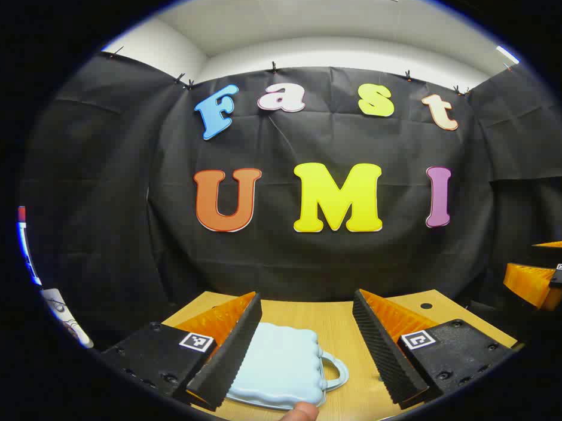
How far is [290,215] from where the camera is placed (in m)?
0.721

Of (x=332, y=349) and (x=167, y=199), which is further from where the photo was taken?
(x=167, y=199)

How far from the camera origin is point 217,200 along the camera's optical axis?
77.1 cm

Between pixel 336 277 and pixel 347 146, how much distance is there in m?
0.601

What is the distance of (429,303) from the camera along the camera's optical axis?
507 millimetres

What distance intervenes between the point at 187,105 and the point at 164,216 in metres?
0.689

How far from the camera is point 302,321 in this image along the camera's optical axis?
0.558 meters

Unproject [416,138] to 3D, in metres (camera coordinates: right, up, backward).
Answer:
(0.607, 0.393, -0.661)

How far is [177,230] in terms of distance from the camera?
2.545ft

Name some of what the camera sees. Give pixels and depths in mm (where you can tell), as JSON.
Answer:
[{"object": "wooden table", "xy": [341, 321], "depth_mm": 535}, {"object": "pale blue scallop-edged suitcase", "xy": [281, 369]}]

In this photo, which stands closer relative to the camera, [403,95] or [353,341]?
[353,341]

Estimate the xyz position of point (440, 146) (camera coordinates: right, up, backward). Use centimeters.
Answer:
(72.3, 35.4, -61.3)

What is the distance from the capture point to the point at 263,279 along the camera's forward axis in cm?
72.6

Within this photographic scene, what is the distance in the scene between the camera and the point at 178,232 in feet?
2.542

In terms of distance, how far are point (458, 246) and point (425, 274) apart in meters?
0.236

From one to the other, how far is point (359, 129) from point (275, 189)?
462mm

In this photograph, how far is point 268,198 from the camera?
738 millimetres
